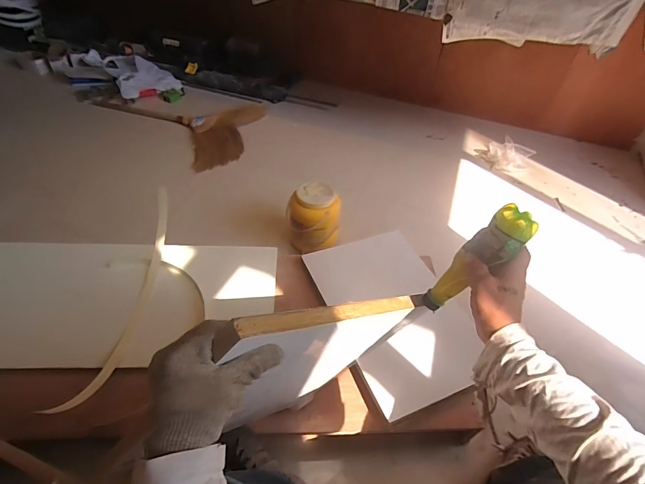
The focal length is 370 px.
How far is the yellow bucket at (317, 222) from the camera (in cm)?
120.8
